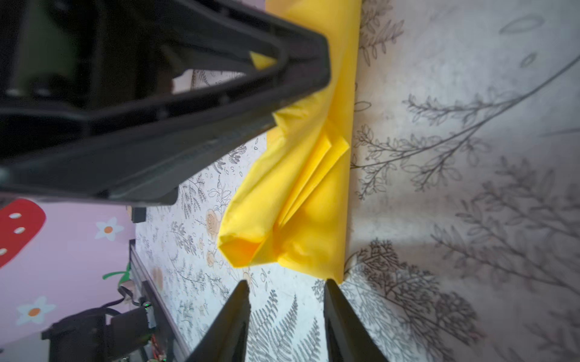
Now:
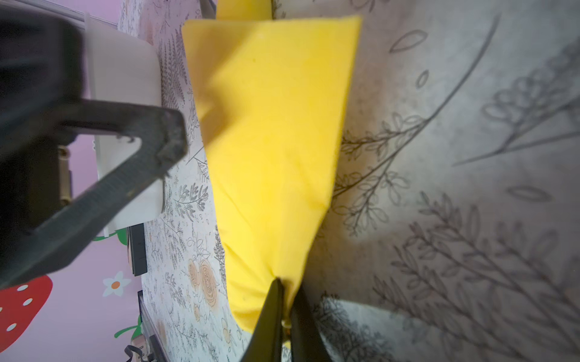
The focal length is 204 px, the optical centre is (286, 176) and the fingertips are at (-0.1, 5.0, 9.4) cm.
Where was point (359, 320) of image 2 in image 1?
[408, 261]
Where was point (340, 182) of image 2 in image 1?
[416, 143]
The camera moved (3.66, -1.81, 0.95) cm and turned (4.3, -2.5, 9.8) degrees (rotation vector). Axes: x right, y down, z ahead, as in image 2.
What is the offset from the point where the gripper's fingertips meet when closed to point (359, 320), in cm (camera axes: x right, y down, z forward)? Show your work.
In image 1: (408, 261)
Lens distortion: small
Without the rotation = (408, 261) rotated by (-4.3, 2.5, -9.8) degrees = (440, 258)
Shift in x = 440 − 359 = 81 px
Pixels from centre = 440 − 286 = 154 px
Depth = (focal length × move right − pixels from centre × move ahead) / shift = (204 × 3.66 − 154 × 0.95) / 81 = (746.64 − 146.3) / 81 = 600.34 / 81 = 7.4 cm
Right of the camera ≈ 2.6 cm
Down from the camera ≈ 4.9 cm
From the fingertips = (right, down, depth) − fingertips = (2.6, 4.9, 7.4) − (-0.1, 5.0, 9.4) = (2.7, -0.1, -2.0) cm
Between the fingers? maybe
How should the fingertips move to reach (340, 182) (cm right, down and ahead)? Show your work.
In image 1: (416, 143)
Lens distortion: small
Without the rotation = (416, 143) rotated by (-4.3, 2.5, -9.8) degrees = (421, 135)
Shift in x = 421 − 340 = 81 px
Pixels from centre = 421 − 286 = 135 px
Depth = (focal length × move right − pixels from centre × move ahead) / shift = (204 × 3.66 − 135 × 0.95) / 81 = (746.64 − 128.25) / 81 = 618.39 / 81 = 7.6 cm
Right of the camera = (x − centre x) × depth / focal length = (340 − 286) × 7.6 / 204 = 2.0 cm
Down from the camera = (y − centre y) × depth / focal length = (182 − 176) × 7.6 / 204 = 0.2 cm
From the fingertips = (right, down, depth) − fingertips = (2.0, 0.2, 7.6) − (-0.1, 5.0, 9.4) = (2.1, -4.8, -1.8) cm
Between the fingers? no
